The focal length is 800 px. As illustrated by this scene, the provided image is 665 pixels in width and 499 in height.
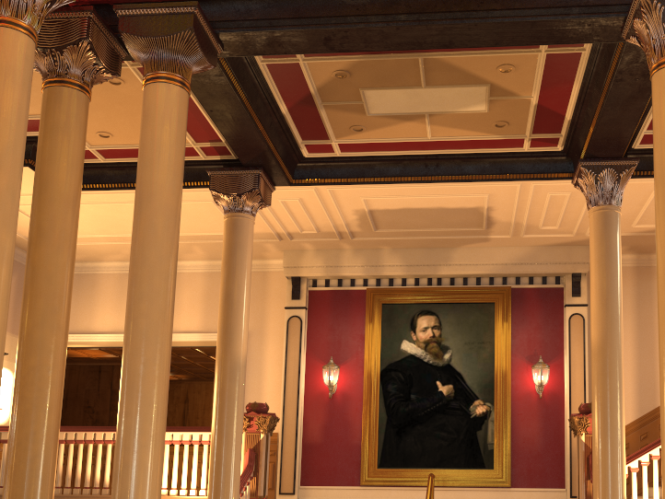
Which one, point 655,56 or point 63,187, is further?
point 63,187

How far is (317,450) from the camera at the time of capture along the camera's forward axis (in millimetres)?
13548

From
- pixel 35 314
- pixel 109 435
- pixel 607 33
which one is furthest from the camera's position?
pixel 109 435

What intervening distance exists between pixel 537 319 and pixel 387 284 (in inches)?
107

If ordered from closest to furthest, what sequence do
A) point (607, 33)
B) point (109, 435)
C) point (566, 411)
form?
point (607, 33), point (109, 435), point (566, 411)

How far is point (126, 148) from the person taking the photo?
9995 mm

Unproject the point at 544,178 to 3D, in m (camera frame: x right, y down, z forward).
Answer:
(2.54, -0.85, 9.63)

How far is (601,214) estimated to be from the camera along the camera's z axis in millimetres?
8922

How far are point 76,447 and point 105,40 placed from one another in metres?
12.0

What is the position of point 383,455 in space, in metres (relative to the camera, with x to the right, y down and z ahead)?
(0.91, 3.50, 13.31)

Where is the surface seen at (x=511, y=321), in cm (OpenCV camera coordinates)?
(312, 124, 1362)

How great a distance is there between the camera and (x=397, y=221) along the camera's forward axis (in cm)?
1258

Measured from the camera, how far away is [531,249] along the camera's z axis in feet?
44.4

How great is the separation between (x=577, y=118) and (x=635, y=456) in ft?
13.6

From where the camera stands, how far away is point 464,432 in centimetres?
1319

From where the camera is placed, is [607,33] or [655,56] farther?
[607,33]

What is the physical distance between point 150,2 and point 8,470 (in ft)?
12.7

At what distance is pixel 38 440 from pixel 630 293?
1068 cm

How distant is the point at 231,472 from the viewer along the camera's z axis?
28.9 ft

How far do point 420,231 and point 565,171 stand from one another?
375 cm

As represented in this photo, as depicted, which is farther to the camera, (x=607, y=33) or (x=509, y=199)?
(x=509, y=199)

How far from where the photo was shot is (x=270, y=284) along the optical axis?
1483 cm

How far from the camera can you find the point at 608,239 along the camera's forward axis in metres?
8.81
